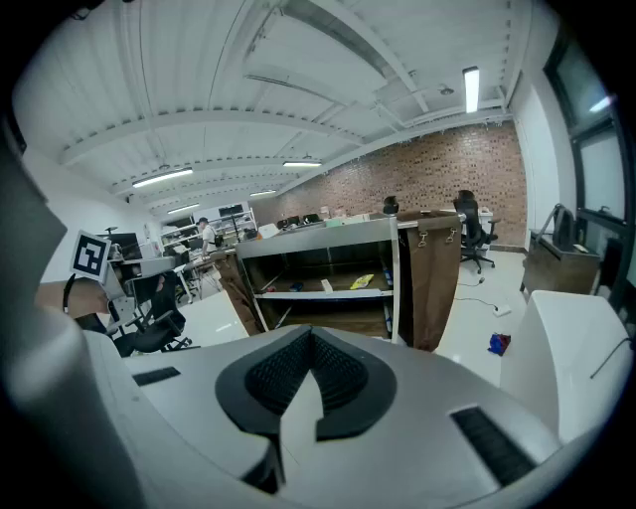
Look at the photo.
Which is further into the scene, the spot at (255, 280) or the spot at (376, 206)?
I think the spot at (376, 206).
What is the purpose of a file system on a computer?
A file system organizes how data is stored on and retrieved from a storage device.
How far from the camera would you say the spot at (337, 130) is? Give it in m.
The spot at (337, 130) sits about 2.77m away.
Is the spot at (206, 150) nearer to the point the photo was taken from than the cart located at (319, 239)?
no
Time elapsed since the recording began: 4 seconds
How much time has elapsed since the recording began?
4 seconds
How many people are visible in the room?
One person is visible in the room.
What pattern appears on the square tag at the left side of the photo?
The tag bears a black-and-white pattern of square blocks, resembling a fiducial marker.
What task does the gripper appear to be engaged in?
Possibly approaching a shelving unit
